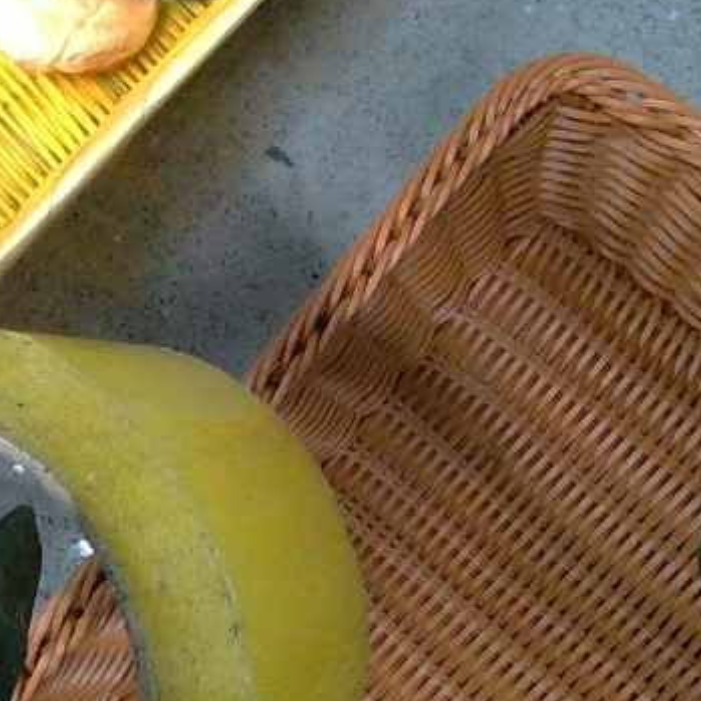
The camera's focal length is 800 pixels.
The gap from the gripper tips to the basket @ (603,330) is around 8.8 in.
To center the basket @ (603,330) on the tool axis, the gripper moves 4.2 in right and 2.8 in down.
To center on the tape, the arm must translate left.
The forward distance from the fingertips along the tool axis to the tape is 0.3 in.
